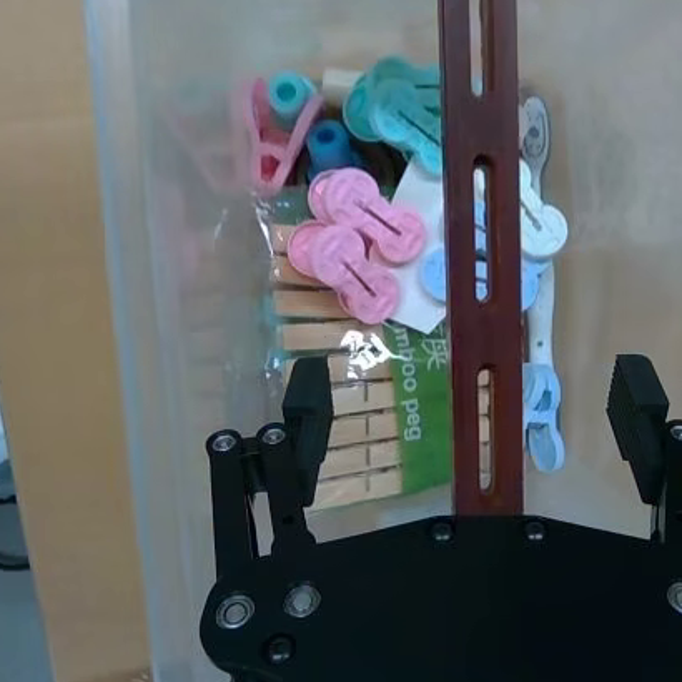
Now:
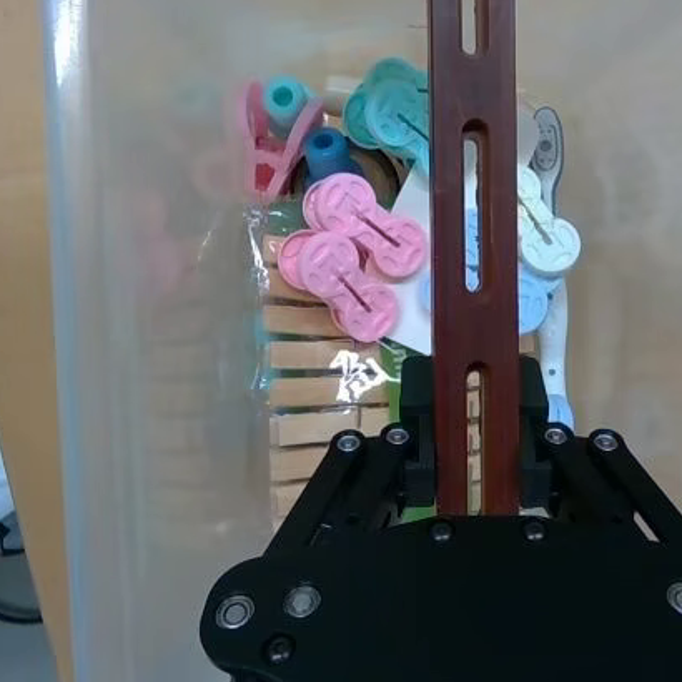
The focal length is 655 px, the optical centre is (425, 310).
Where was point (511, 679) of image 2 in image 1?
on the gripper
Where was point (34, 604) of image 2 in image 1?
[17, 554]
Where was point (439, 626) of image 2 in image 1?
on the gripper
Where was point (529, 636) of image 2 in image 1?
on the gripper
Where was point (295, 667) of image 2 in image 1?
on the gripper
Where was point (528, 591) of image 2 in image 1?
on the gripper
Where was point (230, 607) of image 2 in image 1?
on the gripper
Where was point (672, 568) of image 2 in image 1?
on the gripper
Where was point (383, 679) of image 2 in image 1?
on the gripper
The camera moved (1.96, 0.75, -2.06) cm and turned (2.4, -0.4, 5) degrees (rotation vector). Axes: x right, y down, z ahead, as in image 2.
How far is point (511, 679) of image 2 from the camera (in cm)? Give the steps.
In image 1: it moves with the camera, so can't triangulate
Depth ≈ 9.6 cm
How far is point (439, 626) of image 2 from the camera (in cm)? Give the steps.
In image 1: it moves with the camera, so can't triangulate
Depth ≈ 10.5 cm
